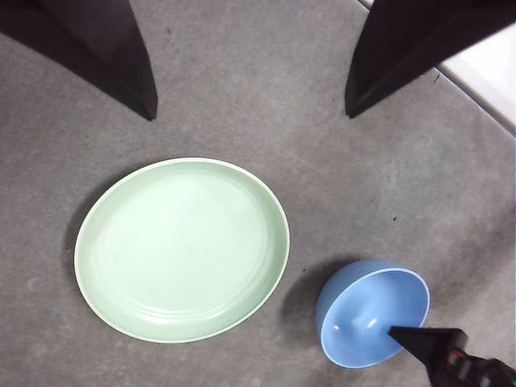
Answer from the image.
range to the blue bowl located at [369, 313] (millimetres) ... 455
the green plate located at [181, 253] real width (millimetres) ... 198
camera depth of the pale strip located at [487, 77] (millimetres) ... 384
